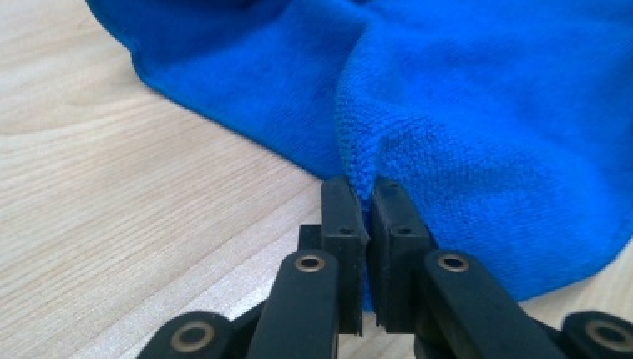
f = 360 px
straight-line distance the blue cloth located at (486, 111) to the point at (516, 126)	0.016m
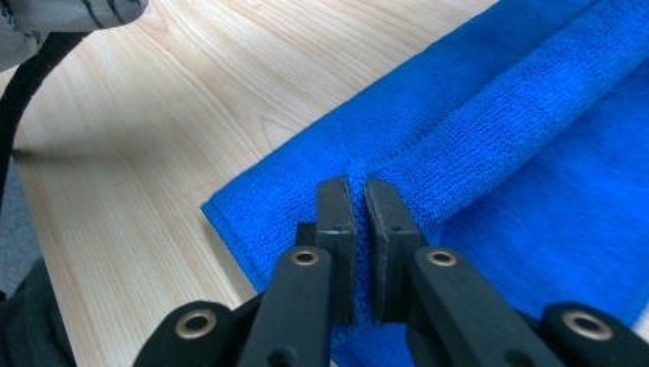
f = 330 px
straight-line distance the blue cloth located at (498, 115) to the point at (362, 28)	0.147m
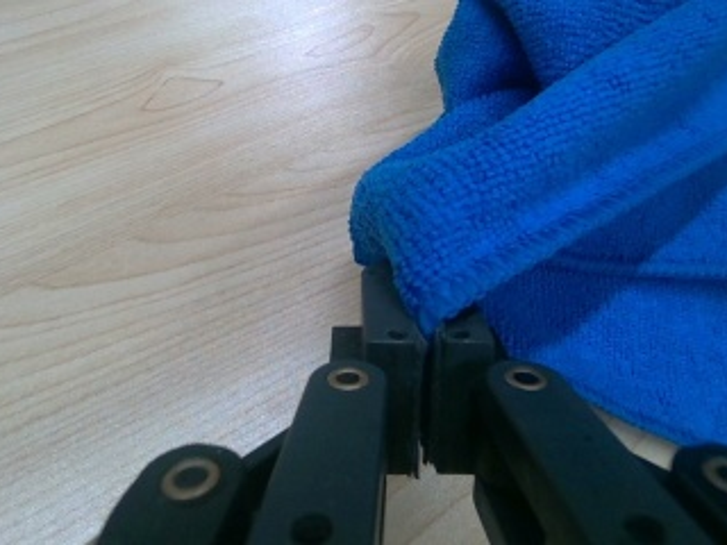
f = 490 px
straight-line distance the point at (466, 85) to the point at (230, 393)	0.108m
